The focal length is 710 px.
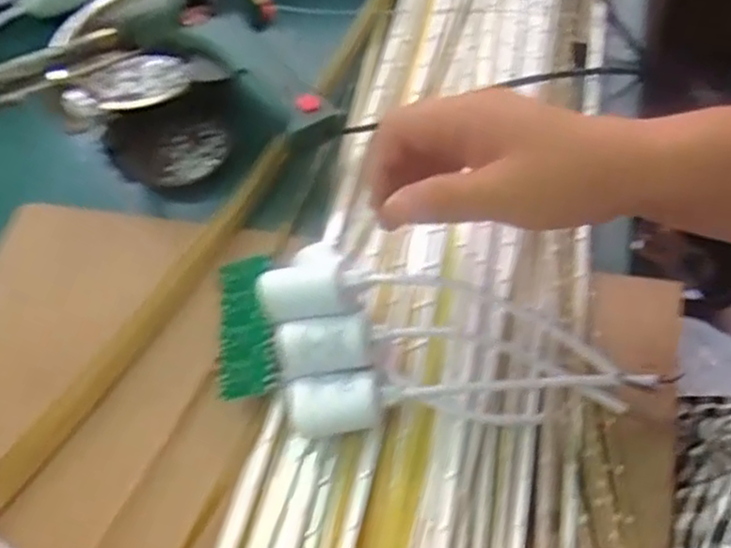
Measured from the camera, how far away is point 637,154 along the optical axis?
30.2 cm

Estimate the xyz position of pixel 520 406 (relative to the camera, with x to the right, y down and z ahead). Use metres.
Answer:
(0.081, 0.069, 0.361)

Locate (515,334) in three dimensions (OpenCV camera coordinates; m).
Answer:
(0.079, 0.032, 0.363)

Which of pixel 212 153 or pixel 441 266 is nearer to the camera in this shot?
pixel 441 266

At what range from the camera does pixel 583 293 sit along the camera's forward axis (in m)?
0.397

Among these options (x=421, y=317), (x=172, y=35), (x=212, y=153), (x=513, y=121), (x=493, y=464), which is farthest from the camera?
(x=212, y=153)

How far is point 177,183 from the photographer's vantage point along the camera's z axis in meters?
0.503

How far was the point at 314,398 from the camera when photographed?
0.354m

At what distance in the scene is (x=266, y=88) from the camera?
17.77 inches

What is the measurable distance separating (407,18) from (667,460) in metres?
0.341

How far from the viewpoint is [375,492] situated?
34.9cm

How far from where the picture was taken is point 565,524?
338mm

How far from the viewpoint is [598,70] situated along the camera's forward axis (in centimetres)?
46.8

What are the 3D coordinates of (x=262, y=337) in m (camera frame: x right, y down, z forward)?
(-0.056, 0.035, 0.393)

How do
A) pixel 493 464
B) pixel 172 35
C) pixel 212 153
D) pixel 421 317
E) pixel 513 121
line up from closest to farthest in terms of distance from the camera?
pixel 513 121 → pixel 493 464 → pixel 421 317 → pixel 172 35 → pixel 212 153

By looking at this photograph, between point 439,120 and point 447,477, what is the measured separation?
0.171 meters

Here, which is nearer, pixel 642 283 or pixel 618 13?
pixel 642 283

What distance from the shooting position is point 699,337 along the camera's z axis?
0.548m

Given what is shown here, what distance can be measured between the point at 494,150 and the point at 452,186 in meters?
0.024

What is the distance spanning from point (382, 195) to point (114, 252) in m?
0.232

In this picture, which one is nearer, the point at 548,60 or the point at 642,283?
the point at 642,283

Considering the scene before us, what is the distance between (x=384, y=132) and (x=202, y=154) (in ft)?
0.729

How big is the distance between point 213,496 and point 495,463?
0.489ft
